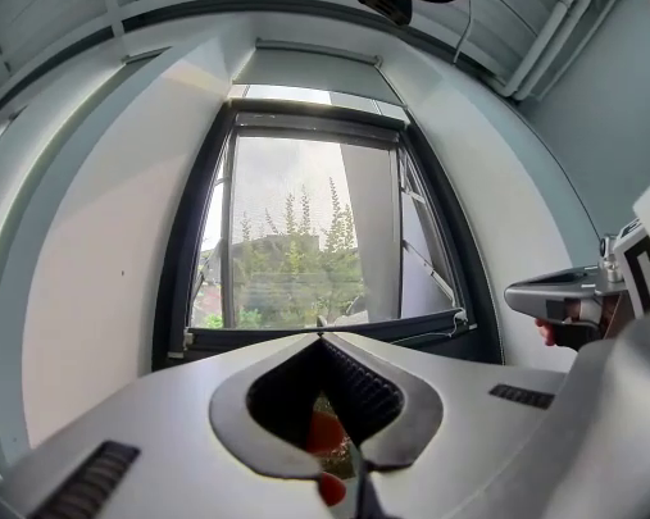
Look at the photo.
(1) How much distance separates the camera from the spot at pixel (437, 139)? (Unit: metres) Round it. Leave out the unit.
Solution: 0.56
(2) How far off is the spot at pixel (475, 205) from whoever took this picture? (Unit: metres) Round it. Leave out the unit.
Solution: 0.46
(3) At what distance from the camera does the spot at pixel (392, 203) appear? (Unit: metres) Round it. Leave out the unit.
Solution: 0.79
